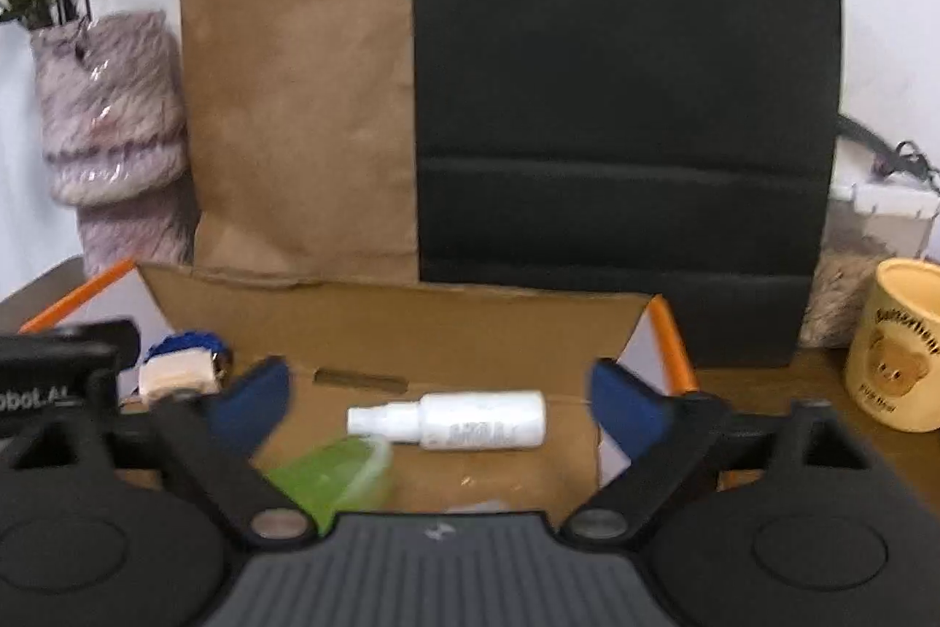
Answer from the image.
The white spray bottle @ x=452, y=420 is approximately 0.029 metres in width.
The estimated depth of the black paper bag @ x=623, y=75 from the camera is 0.274 metres.
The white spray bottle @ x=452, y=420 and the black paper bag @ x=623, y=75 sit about 0.200 metres from each other.
